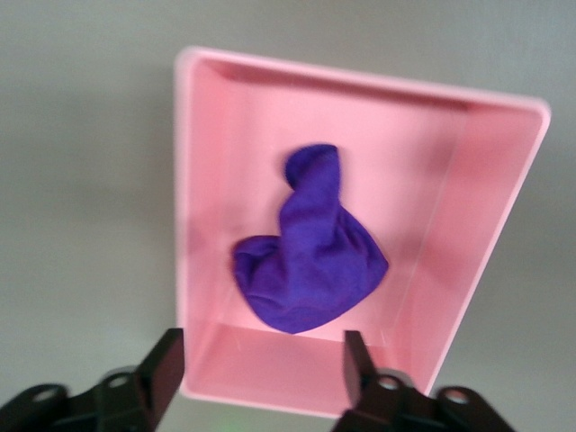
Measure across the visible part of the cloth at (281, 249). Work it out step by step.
Physical span ≈ 14.4 cm
Edge pixels: (234, 271), (353, 217)
Span in the image = √((353 - 234)² + (271 - 217)²) = 131 px
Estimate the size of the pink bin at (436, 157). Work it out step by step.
Physical span ≈ 23.8 cm
Edge pixels: (176, 219), (484, 266)
Span in the image = √((484 - 176)² + (266 - 219)²) = 312 px
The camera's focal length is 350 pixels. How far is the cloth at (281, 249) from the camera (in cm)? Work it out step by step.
Distance = focal length · physical span / span in the image = 350 · 14.4 / 131 = 38.5 cm
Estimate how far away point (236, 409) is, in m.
0.51
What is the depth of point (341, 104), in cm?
32.3
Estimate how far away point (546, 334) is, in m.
0.42
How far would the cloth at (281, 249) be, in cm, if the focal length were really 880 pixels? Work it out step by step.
Distance = focal length · physical span / span in the image = 880 · 14.4 / 131 = 96.7 cm
